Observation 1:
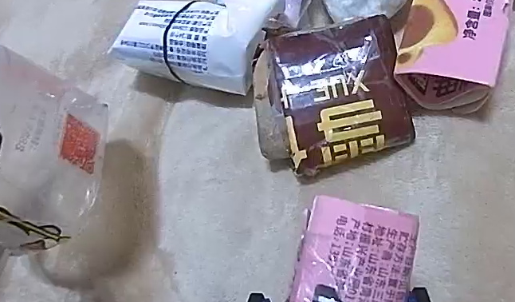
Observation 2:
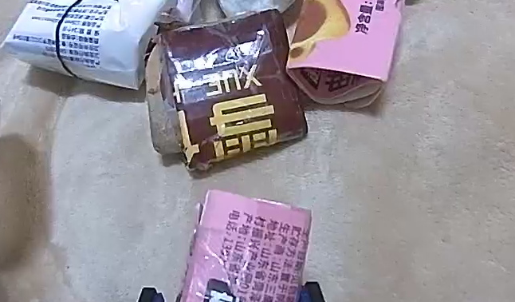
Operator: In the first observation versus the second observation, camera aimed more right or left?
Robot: left
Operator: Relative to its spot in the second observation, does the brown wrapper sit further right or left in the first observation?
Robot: right
